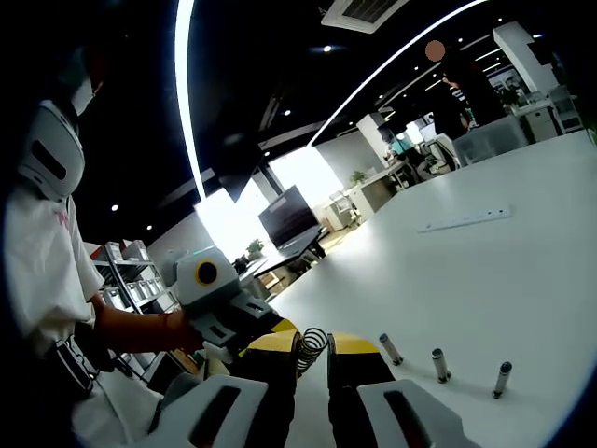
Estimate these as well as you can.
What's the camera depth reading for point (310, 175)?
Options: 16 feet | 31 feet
16 feet

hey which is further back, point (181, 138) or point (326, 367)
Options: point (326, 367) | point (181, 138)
point (181, 138)

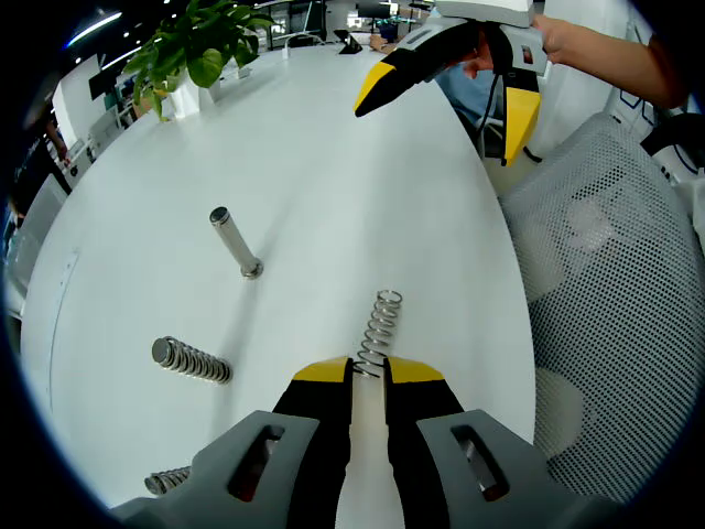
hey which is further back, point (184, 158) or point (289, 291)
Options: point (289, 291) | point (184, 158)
point (184, 158)

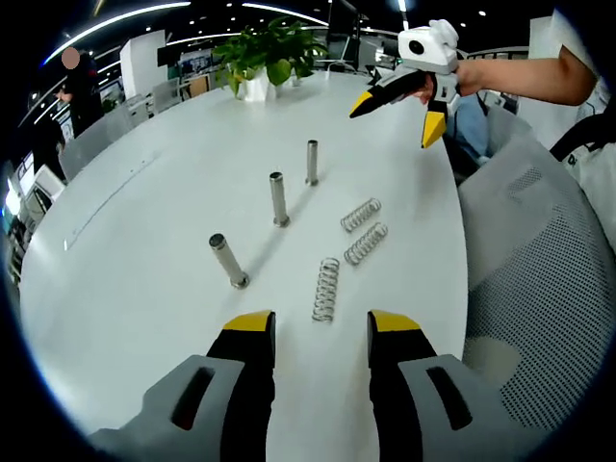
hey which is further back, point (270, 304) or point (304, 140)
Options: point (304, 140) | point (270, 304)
point (304, 140)

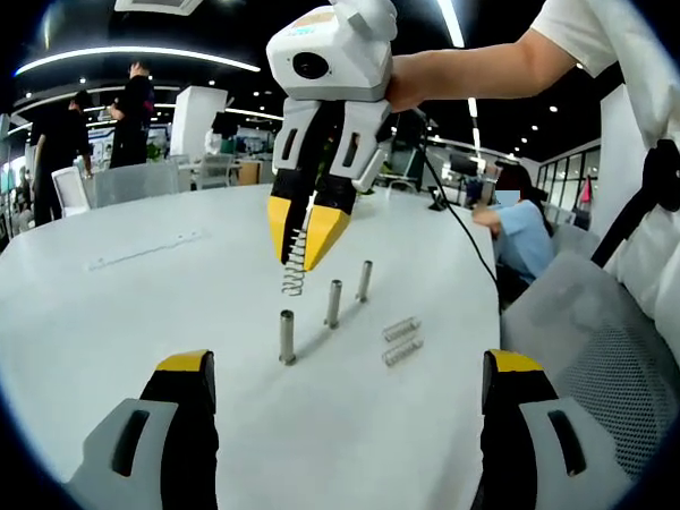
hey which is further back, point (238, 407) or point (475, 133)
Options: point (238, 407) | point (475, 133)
point (475, 133)

